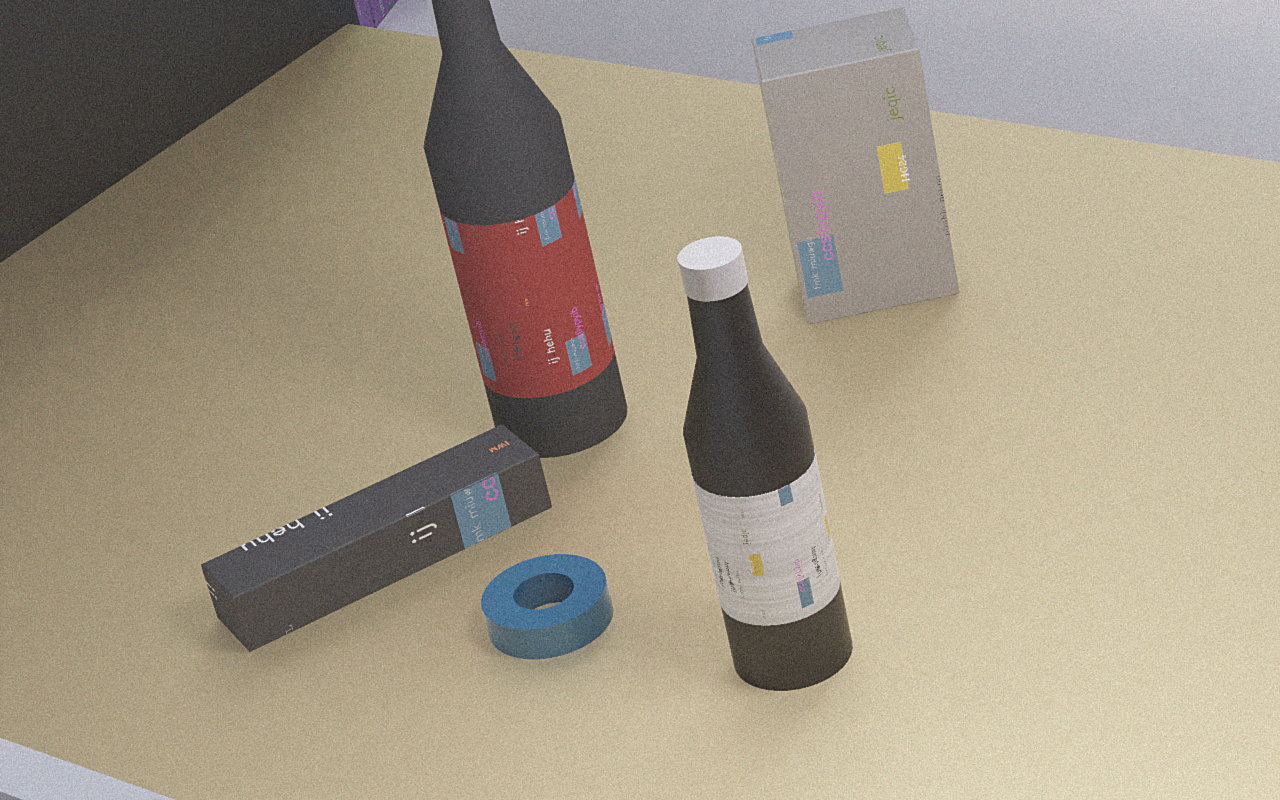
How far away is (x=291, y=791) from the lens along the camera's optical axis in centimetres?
160.7

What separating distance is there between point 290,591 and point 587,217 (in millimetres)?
436

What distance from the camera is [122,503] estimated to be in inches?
73.80

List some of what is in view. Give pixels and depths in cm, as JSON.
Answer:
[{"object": "box", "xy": [376, 537], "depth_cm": 173.1}]

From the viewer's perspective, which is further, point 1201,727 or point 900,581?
point 900,581

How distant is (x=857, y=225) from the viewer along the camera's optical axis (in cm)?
186.5

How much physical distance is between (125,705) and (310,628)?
0.343 ft

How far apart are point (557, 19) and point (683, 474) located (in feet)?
2.341

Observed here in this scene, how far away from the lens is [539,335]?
5.858 ft

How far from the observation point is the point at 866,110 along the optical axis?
1829 millimetres

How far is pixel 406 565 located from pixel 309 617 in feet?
0.195

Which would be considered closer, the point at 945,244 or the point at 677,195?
the point at 945,244

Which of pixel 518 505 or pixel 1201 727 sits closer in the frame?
pixel 1201 727

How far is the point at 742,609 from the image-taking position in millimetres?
1581

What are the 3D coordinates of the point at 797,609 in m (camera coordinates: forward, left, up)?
(1.575, -0.076, -0.101)

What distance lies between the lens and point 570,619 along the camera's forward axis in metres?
1.654

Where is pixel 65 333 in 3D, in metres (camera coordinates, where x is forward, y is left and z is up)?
(2.067, 0.363, 0.042)

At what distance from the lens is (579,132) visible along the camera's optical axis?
7.117 ft
